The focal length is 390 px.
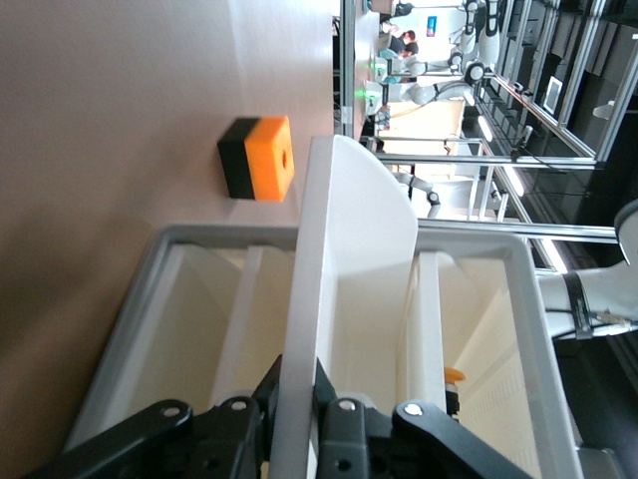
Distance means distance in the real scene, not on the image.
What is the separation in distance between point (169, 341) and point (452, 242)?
9.02 inches

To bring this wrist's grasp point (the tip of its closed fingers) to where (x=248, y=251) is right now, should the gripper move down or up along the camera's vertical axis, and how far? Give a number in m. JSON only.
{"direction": "up", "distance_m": 0.056}

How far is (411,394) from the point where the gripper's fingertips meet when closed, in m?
0.118

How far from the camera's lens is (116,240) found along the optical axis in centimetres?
27.0

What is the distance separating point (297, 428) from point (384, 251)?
157mm

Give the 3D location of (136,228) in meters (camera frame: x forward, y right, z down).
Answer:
(0.290, -0.140, -0.012)

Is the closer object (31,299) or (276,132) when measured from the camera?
(31,299)

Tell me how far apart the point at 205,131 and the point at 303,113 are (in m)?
0.465

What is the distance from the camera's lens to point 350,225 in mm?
243

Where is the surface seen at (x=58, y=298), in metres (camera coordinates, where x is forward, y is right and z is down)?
(0.223, -0.154, 0.032)

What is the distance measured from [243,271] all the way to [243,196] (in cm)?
19.0

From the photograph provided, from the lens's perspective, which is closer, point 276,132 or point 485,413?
point 485,413

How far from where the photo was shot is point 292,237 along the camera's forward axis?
1.004 ft

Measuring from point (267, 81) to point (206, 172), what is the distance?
245 millimetres

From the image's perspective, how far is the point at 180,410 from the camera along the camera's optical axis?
0.376 feet

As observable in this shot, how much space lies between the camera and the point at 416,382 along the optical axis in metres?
0.249

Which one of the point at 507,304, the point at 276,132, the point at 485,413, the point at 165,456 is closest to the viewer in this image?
the point at 165,456

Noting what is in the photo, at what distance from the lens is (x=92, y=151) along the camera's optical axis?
24.2 centimetres

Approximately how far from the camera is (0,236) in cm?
18.7

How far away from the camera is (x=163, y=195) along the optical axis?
0.326 m

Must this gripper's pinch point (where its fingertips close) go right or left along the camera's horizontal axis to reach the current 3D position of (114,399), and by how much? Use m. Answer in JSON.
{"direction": "left", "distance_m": 0.123}

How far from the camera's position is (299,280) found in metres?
0.153

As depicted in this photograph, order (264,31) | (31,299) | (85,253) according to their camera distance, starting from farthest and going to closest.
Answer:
(264,31), (85,253), (31,299)

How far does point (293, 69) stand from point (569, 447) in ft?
2.304

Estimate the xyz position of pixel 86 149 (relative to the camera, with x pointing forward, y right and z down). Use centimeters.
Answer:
(23.7, -14.6, -5.9)

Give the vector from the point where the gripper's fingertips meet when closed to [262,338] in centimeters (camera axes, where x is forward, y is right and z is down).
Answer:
(13.9, -3.6, 1.2)

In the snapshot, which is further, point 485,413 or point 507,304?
point 485,413
